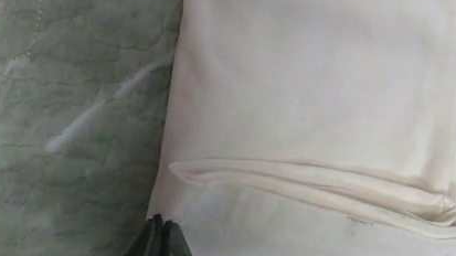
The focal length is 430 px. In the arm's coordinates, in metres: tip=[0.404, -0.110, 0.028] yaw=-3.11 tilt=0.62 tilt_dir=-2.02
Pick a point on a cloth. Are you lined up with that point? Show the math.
Cloth: at (349, 170)
Spot straight below the gripper: (153, 214)
Gap right in the image: about 0.080 m
Gap up in the image: about 0.012 m
Image right, in the arm's axes = (cos(yaw), sin(yaw)) = (cos(-3.11), sin(-3.11)) = (-1.000, -0.032)
Image up, in the arm's axes = (-sin(yaw), cos(yaw)) = (0.032, -1.000)
Move = gap right * image right + gap up * image up = 0.080 * (-1.000, -0.032) + 0.012 * (0.032, -1.000) = (-0.080, -0.015) m
New position = tip + move = (0.404, -0.110) + (-0.080, -0.015) = (0.324, -0.125) m
Distance to move = sqrt((-0.080)^2 + (-0.015)^2) = 0.081 m
Lined up (within 0.02 m)? 0.081 >= 0.02, so no
